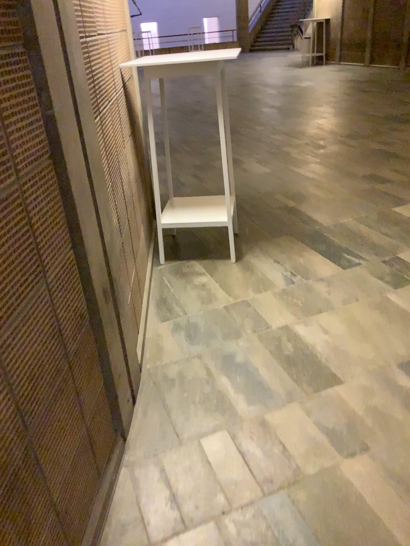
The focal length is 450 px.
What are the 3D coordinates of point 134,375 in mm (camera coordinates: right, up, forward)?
(-303, -473, 1976)

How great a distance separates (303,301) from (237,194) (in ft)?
5.72

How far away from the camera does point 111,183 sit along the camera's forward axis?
1846 millimetres

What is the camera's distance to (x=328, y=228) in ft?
10.5

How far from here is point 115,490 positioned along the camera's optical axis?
4.85 ft

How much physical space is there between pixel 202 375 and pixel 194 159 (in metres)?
3.27

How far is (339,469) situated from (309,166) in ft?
11.2

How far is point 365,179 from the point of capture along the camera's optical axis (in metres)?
4.01

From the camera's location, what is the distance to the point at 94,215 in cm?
149

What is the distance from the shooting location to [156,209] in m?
2.77

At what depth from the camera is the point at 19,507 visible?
96 centimetres

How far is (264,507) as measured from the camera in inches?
55.6

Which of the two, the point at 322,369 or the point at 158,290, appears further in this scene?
the point at 158,290

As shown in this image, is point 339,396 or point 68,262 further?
point 339,396

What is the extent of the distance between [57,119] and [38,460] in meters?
0.85

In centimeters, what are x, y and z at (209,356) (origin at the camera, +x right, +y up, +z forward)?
(2, -41, 208)

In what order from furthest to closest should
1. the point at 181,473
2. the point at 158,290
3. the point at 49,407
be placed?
the point at 158,290 → the point at 181,473 → the point at 49,407

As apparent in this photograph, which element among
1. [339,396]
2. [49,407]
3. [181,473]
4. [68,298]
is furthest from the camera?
[339,396]

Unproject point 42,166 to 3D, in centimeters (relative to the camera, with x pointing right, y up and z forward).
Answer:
(-39, 24, 110)

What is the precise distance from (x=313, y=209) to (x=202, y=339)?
1787 millimetres

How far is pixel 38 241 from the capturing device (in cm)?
106

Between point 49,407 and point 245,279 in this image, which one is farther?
point 245,279

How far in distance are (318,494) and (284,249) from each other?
1.75 metres
